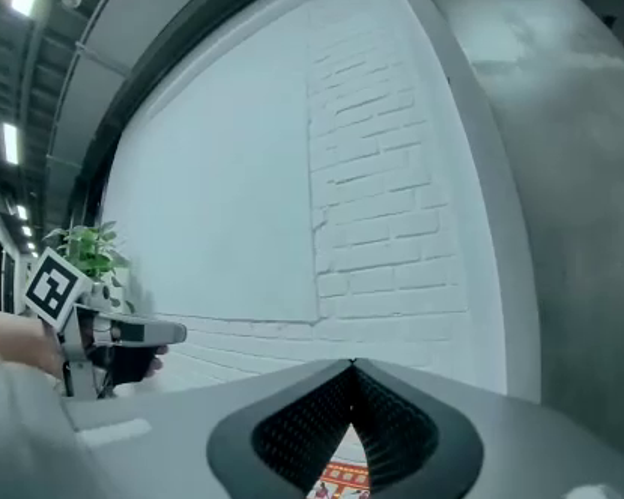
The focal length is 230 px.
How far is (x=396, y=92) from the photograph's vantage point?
0.522m

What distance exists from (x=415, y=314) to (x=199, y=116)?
55.03 inches

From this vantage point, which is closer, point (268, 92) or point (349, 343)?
point (349, 343)

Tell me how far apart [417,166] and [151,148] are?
1924mm

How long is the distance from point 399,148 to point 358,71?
0.328m

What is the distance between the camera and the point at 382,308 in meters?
0.505

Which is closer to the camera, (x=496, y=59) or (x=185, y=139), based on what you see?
(x=496, y=59)

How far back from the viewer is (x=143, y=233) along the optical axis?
1396 millimetres

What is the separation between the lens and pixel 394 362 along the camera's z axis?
47.4 cm

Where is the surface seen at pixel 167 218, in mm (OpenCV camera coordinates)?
(-796, -165, 1173)

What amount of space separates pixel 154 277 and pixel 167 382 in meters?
0.614

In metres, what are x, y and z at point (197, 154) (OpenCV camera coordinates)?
(-0.580, -0.468, 1.054)

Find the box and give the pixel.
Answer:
(334, 490)

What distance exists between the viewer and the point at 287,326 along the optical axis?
2.157 ft

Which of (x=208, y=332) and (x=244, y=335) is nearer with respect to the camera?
(x=244, y=335)

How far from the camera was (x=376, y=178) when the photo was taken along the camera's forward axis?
539 millimetres

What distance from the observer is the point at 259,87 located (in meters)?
0.852

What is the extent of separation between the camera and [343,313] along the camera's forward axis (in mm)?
561
